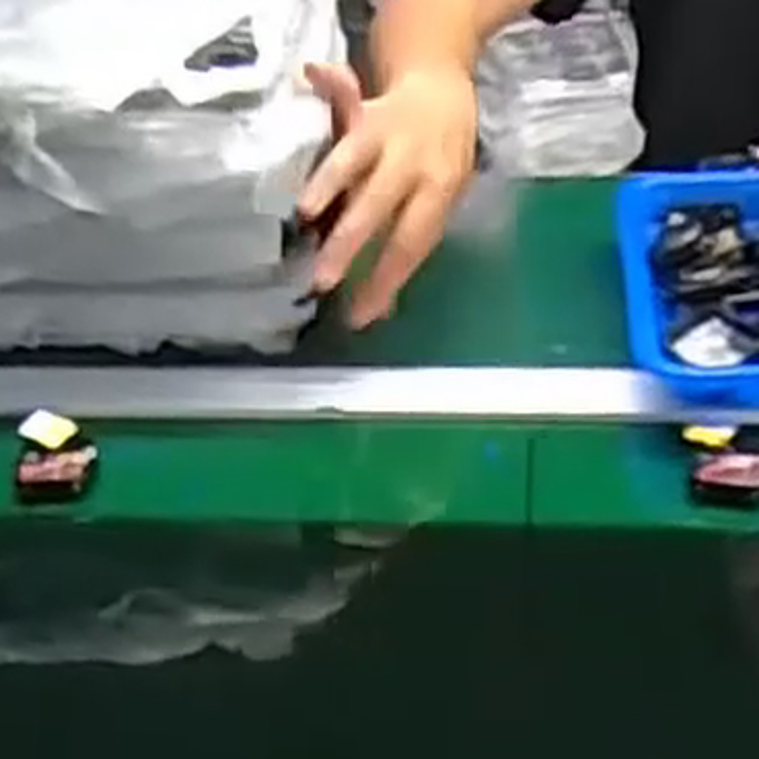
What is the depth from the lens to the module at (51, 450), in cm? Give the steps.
Edge pixels: (45, 409), (45, 503)
Actual size across the view: about 4.6 cm
Size in pixels = 503 - 409 = 94 px
Focal length: about 1490 px
Depth = focal length * actual size / size in pixels = 1490 * 4.6 / 94 = 72.9 cm
